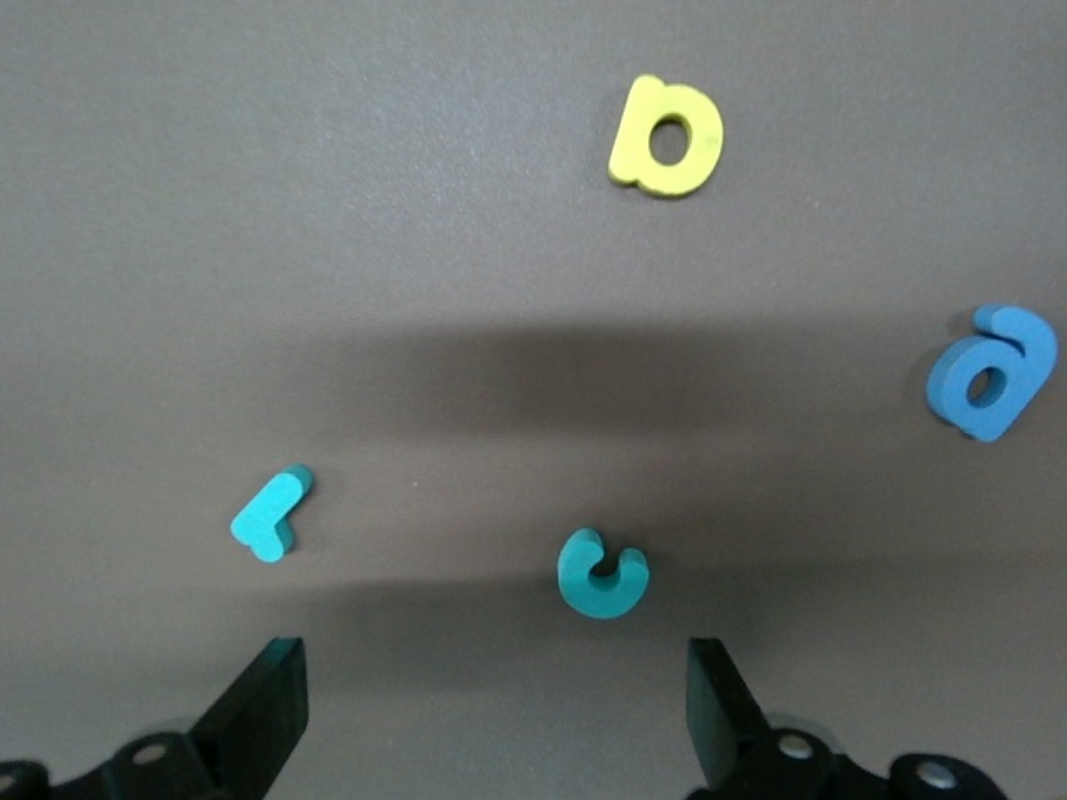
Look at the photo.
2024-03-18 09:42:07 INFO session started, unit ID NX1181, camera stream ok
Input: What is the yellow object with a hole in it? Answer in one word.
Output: Letter
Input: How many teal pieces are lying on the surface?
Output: There are two teal pieces on the surface.
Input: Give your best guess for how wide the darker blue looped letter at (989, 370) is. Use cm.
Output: About 3.4 centimeters.
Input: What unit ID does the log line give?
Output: The log line gives the unit ID as NX1181.
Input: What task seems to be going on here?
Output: A gripper seems to be getting ready to pick up or move small letters on a flat surface.
